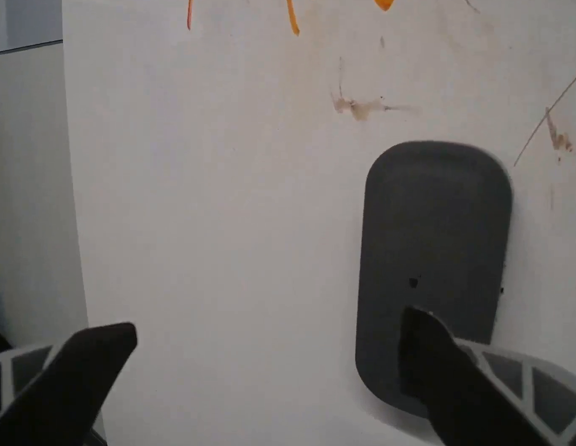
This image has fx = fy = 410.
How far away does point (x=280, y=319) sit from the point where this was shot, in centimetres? 25.3 cm
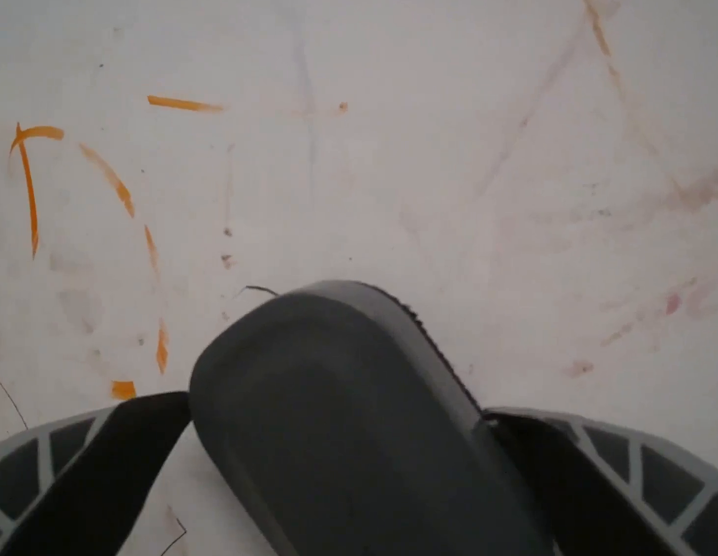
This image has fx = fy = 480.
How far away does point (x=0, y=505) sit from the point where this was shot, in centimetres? 5.9 cm
